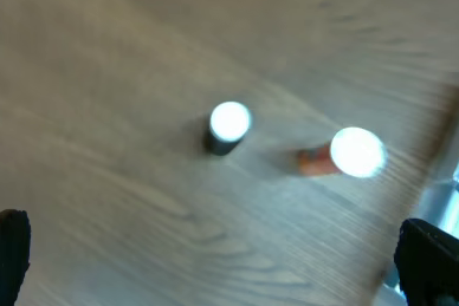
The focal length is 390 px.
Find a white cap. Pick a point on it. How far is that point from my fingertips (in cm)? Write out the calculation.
Where the fingertips would meet: pixel (208, 232), depth ≈ 9.5 cm
White cap: pixel (359, 154), depth ≈ 27.2 cm
Ahead = object depth − fingertip depth = 27.2 − 9.5 = 17.7 cm
Right of the fingertips ≈ 10.5 cm
Down from the fingertips ≈ 0.7 cm
Distance = √(ahead² + right² + down²) = √(17.7² + 10.5² + 0.7²) = 20.6 cm
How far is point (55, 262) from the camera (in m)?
0.383
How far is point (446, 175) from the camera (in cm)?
38.7
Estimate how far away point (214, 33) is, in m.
0.439
